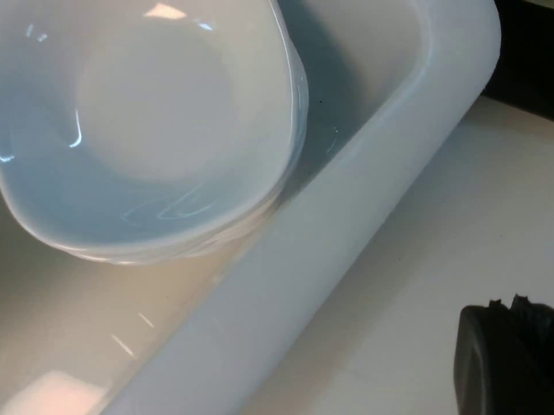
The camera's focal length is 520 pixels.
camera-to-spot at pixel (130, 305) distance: 30.6 cm.
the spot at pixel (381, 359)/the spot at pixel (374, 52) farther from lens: The spot at pixel (381, 359).
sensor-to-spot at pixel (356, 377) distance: 29.0 cm.
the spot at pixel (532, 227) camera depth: 28.5 cm.
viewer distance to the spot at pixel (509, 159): 28.8 cm.
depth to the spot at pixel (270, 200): 20.5 cm.
